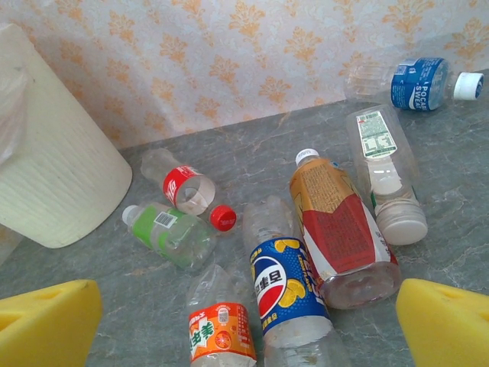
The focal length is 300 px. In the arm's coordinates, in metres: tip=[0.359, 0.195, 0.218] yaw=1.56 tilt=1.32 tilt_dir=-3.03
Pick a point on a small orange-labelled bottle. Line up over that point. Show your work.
Small orange-labelled bottle: pixel (221, 332)
Going straight down, the gripper lands: below the picture
Error right in the picture: about -0.089 m
Error up in the picture: about 0.052 m
Picture right, in the arm's axes = (cos(yaw), sin(yaw)) = (cos(1.56), sin(1.56)) = (0.011, 1.000)
Picture up, in the arm's axes = (-sin(yaw), cos(yaw)) = (-1.000, 0.011)
Move = error right * picture right + error up * picture up = -0.089 * (0.011, 1.000) + 0.052 * (-1.000, 0.011) = (-0.053, -0.088) m
Goal = tip + move = (0.359, 0.195) + (-0.053, -0.088) = (0.306, 0.107) m
Distance to move = sqrt((-0.053)^2 + (-0.088)^2) = 0.103 m
Lined up to begin with (within 0.02 m)? 0.103 >= 0.02, so no
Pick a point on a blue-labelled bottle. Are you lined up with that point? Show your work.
Blue-labelled bottle: pixel (286, 294)
Going straight down, the gripper lands: below the picture
Error right in the picture: about -0.030 m
Error up in the picture: about 0.071 m
Picture right, in the arm's axes = (cos(yaw), sin(yaw)) = (cos(1.56), sin(1.56)) = (0.011, 1.000)
Picture up, in the arm's axes = (-sin(yaw), cos(yaw)) = (-1.000, 0.011)
Move = error right * picture right + error up * picture up = -0.030 * (0.011, 1.000) + 0.071 * (-1.000, 0.011) = (-0.071, -0.029) m
Goal = tip + move = (0.359, 0.195) + (-0.071, -0.029) = (0.288, 0.166) m
Distance to move = sqrt((-0.071)^2 + (-0.029)^2) = 0.077 m
Lined up (within 0.02 m)? 0.077 >= 0.02, so no
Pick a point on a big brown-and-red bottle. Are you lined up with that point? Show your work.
Big brown-and-red bottle: pixel (340, 229)
Going straight down, the gripper lands: below the picture
Error right in the picture: about 0.025 m
Error up in the picture: about 0.114 m
Picture right, in the arm's axes = (cos(yaw), sin(yaw)) = (cos(1.56), sin(1.56)) = (0.011, 1.000)
Picture up, in the arm's axes = (-sin(yaw), cos(yaw)) = (-1.000, 0.011)
Move = error right * picture right + error up * picture up = 0.025 * (0.011, 1.000) + 0.114 * (-1.000, 0.011) = (-0.114, 0.026) m
Goal = tip + move = (0.359, 0.195) + (-0.114, 0.026) = (0.245, 0.221) m
Distance to move = sqrt((-0.114)^2 + 0.026^2) = 0.117 m
Lined up (within 0.02 m)? 0.117 >= 0.02, so no
